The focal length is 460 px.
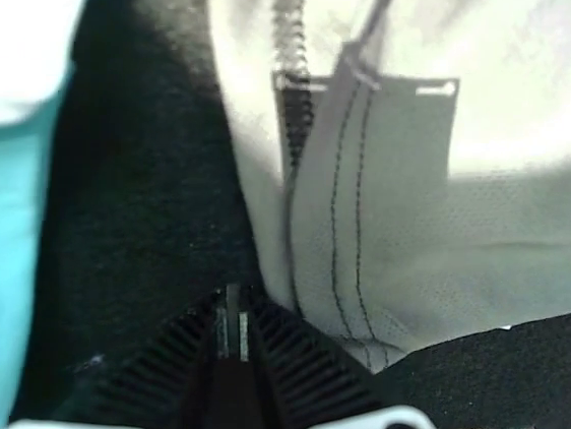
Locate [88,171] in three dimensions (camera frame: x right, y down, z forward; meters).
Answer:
(-0.043, -0.009, 0.100)

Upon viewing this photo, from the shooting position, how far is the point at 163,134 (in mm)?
98

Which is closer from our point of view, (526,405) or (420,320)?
(420,320)

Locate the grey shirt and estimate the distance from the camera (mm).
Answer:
(387, 209), 121 mm

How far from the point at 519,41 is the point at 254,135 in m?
0.065

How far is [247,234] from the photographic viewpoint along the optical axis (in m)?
0.118

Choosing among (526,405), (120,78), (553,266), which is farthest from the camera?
(526,405)

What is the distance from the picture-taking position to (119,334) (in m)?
0.130

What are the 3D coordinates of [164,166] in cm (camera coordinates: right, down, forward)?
(-2.7, -1.1, 10.3)

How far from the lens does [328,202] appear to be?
0.118 m

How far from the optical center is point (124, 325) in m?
0.128

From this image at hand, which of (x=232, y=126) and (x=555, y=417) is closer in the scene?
(x=232, y=126)

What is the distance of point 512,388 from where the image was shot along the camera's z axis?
0.189m

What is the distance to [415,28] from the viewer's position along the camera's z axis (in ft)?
0.329

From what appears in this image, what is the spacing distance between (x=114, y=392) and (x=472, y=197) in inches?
3.81

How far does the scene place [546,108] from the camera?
0.381 ft

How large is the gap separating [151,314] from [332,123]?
72mm
